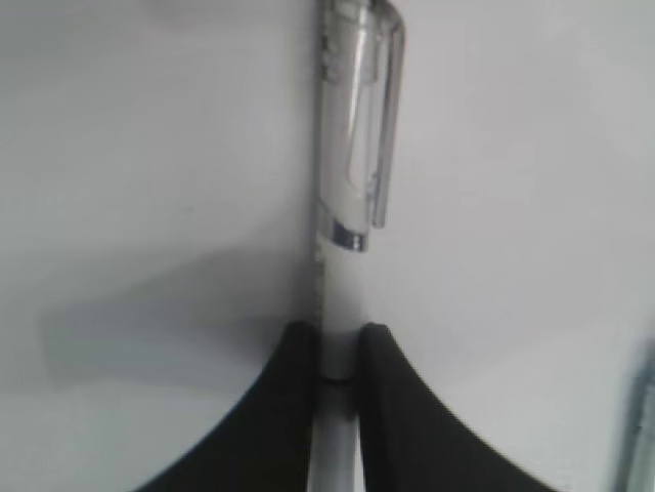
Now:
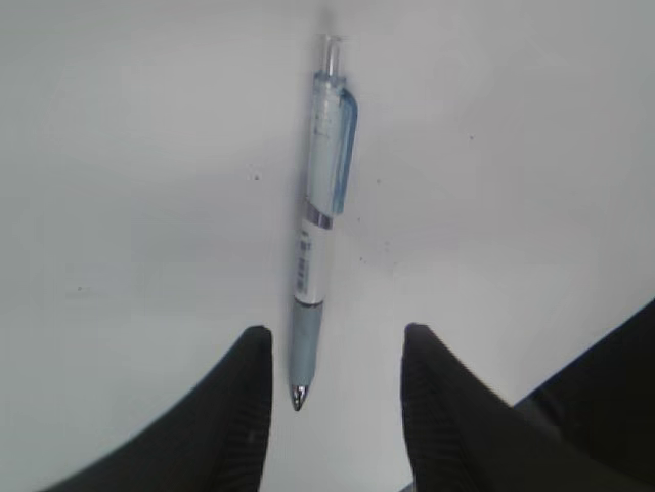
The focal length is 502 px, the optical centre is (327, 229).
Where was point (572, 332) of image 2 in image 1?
out of view
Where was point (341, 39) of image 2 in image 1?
out of view
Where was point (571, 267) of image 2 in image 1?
out of view
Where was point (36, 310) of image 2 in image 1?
out of view
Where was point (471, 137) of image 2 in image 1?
out of view
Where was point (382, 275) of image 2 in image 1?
out of view
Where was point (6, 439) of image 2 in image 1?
out of view
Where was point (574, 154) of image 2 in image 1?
out of view
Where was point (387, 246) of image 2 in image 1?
out of view
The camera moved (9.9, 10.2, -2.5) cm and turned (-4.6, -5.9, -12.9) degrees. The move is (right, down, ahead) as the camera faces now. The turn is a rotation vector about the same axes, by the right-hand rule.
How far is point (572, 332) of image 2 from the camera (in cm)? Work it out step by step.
In image 1: out of view, so can't triangulate
Estimated depth ≈ 21.0 cm
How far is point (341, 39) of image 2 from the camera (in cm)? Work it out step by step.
In image 1: out of view, so can't triangulate
Estimated depth ≈ 16.4 cm
